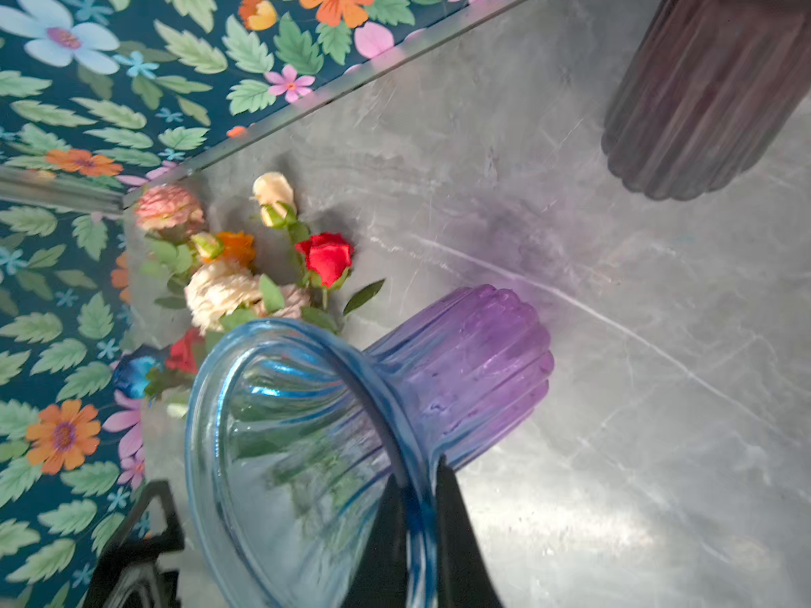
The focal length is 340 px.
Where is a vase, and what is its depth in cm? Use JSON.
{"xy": [731, 60], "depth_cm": 14.3}
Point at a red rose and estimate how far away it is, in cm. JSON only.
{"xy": [325, 252], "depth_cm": 36.4}
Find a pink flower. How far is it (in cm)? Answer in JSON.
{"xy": [291, 85], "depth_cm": 43.1}
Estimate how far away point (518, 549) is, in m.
0.318
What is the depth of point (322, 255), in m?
0.365
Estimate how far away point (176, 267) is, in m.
0.470
